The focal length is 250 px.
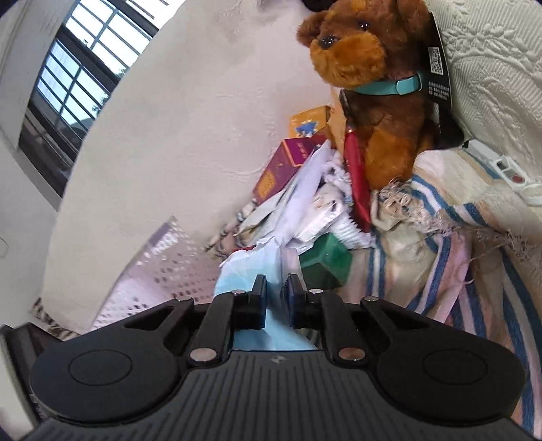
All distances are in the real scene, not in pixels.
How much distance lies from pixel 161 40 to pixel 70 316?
1394 millimetres

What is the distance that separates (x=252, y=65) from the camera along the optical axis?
1.288 ft

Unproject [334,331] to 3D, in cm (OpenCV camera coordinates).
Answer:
(1.7, 2.9, 7.1)

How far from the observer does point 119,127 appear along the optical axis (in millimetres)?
471

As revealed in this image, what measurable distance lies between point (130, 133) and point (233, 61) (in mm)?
283

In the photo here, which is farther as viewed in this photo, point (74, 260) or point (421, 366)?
point (74, 260)

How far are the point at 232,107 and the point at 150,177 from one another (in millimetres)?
256

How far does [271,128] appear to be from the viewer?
460 millimetres

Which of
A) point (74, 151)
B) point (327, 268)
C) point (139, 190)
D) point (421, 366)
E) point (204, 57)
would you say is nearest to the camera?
point (421, 366)

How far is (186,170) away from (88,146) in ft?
1.02

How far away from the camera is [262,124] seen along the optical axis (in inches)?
18.00

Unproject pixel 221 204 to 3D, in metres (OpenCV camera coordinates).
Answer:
(-0.126, -0.063, 0.562)

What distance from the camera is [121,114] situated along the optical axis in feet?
1.48

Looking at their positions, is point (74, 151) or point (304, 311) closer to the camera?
point (304, 311)

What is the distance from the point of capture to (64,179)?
1.33 metres

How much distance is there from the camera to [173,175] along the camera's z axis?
20.81 inches

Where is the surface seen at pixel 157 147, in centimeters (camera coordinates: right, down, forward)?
(-26.4, -18.9, 49.3)

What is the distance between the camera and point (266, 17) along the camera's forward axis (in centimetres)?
33.9

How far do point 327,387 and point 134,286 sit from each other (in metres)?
0.31

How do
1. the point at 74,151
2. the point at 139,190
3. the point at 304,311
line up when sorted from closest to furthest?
the point at 304,311
the point at 139,190
the point at 74,151

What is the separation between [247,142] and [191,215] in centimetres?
22.7

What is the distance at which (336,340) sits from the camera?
0.07 m

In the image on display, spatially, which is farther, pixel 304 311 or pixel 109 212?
pixel 109 212
